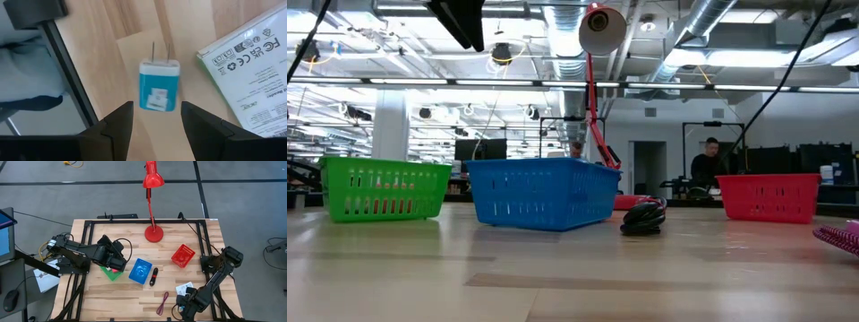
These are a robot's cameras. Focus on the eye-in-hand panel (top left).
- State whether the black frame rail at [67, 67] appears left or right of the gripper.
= left
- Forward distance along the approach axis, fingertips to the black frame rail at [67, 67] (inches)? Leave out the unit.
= 2.0
